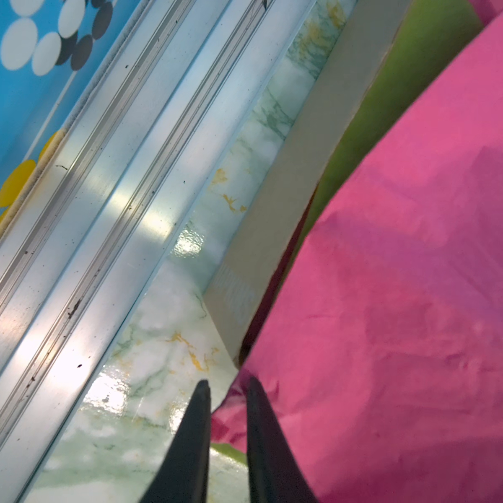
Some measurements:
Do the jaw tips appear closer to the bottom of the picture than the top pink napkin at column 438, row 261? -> Yes.
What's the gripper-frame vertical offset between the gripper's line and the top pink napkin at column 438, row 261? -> 37 mm up.
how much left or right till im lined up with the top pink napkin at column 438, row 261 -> 74 mm right.
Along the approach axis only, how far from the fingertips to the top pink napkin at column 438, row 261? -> 21 mm.
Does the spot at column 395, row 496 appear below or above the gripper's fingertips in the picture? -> Below.
